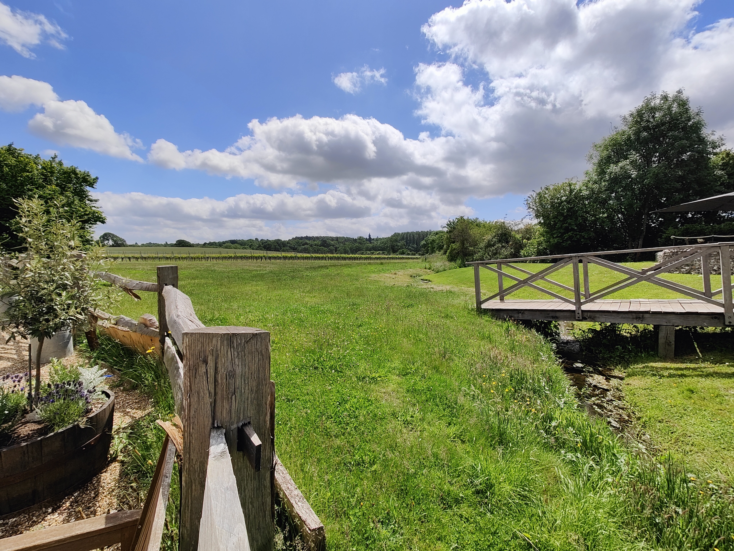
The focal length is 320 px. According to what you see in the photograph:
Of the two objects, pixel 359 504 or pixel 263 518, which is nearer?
pixel 263 518

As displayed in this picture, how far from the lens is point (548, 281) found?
9953mm

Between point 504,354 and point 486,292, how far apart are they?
8.78 m

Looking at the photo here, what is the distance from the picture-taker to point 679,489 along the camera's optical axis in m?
2.90

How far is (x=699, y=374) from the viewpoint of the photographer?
5711 millimetres

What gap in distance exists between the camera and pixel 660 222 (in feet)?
80.8

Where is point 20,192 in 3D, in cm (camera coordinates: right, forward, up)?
(-1786, 1638, 429)

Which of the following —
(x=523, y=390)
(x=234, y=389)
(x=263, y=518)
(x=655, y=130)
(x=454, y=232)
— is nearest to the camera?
(x=234, y=389)

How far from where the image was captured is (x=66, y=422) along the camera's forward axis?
281 centimetres

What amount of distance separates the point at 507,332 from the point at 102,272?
26.9 feet

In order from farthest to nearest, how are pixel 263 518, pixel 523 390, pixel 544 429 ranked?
pixel 523 390 → pixel 544 429 → pixel 263 518

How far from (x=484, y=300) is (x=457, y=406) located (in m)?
6.19

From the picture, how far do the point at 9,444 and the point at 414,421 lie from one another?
3.92 metres

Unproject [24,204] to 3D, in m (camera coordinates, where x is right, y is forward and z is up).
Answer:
(-3.35, 3.11, 0.70)

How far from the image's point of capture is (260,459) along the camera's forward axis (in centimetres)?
119

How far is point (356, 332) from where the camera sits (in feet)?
26.9

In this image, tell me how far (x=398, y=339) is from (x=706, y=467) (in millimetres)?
5058

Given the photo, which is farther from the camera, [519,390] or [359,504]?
[519,390]

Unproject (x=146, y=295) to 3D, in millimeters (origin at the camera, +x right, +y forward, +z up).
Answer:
(-8940, 12906, -819)

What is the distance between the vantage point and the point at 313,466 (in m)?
3.29

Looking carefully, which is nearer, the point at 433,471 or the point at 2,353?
the point at 433,471

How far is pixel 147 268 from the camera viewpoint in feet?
107

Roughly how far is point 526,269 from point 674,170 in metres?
13.5
